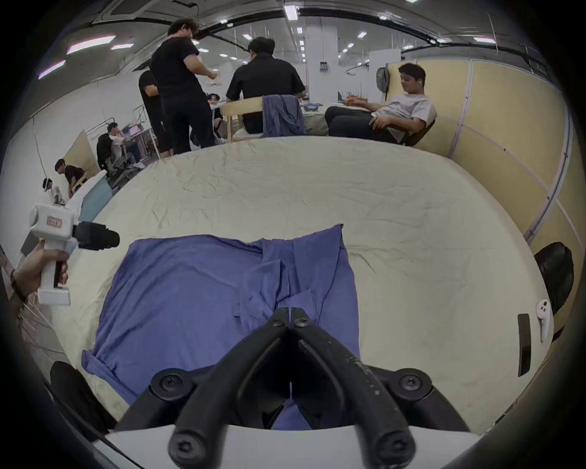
How far away does pixel <362, 204> sit from the point where this was shot (mm)? Answer: 393 millimetres.
How far does the camera sit from pixel <285, 127> (mm)? Answer: 964 millimetres.
What distance is there between pixel <395, 362> and pixel <149, 227> (mm)? Answer: 633 millimetres.
does the camera sit more than 30 millimetres from pixel <242, 350> Answer: Yes.
Tell me if pixel <395, 140> is farther away than pixel <395, 362>. Answer: Yes.
quick q: pixel <398, 242> under 500 millimetres from the cam? Answer: Yes.
